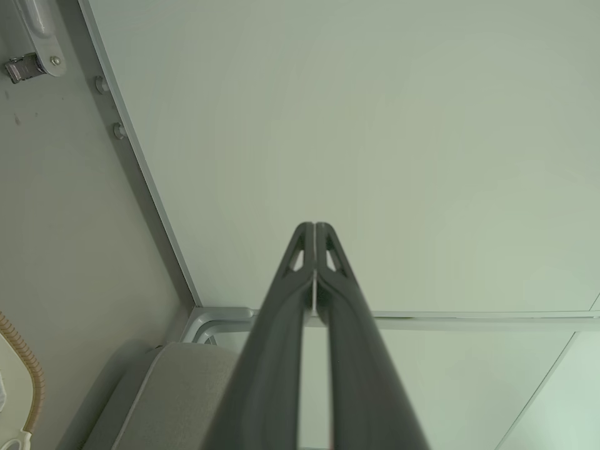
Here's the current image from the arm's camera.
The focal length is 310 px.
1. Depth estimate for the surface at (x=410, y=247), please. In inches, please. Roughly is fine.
29 in.
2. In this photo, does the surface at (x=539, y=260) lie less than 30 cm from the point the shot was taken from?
No.
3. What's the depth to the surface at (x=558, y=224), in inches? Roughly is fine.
25 in.
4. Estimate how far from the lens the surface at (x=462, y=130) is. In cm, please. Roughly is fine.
56 cm.
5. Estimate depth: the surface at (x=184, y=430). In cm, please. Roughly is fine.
56 cm.
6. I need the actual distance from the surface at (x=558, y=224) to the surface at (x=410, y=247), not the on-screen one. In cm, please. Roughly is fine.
31 cm.
